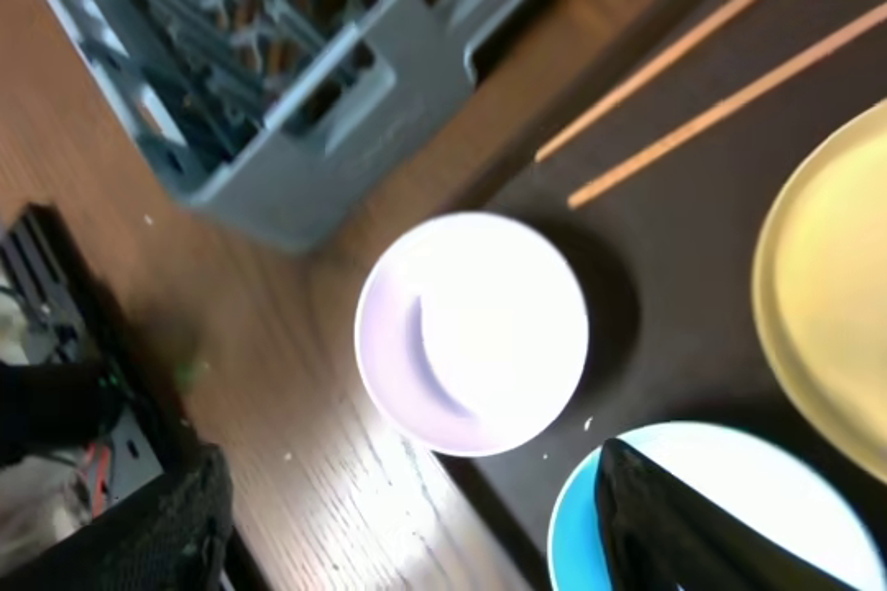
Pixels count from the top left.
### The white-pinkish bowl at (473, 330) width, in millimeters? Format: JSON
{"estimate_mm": 118}

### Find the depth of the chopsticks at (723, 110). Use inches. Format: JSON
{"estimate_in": 10.7}

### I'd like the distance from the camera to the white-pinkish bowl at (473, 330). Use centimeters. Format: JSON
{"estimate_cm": 29.9}

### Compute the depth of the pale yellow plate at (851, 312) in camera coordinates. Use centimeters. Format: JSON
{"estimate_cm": 23.8}

